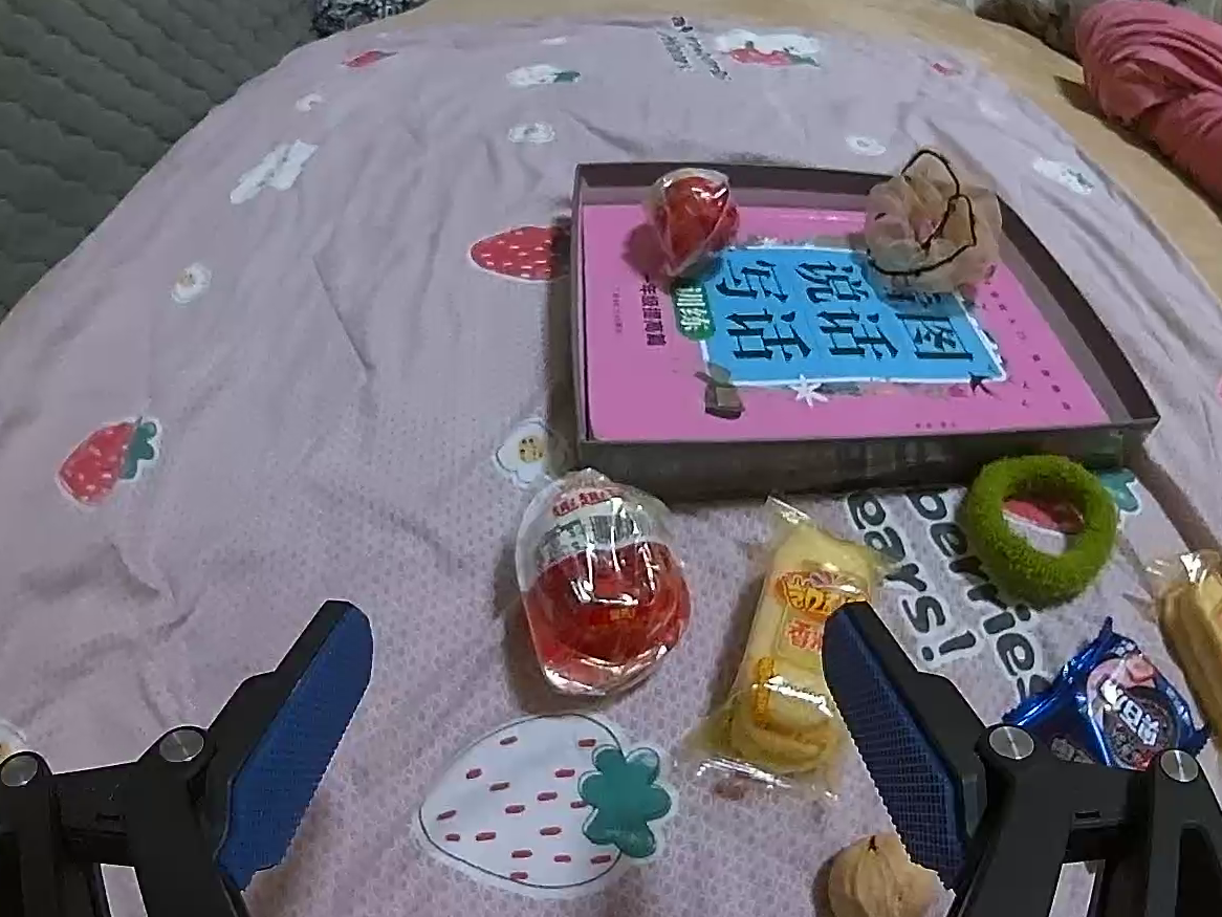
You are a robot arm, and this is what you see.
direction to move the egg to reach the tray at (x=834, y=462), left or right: right
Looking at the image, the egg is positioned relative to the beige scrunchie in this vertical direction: down.
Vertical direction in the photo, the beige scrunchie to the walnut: down.
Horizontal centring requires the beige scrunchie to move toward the left.
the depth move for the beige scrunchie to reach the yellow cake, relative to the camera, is closer
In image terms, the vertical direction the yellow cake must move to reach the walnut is down.
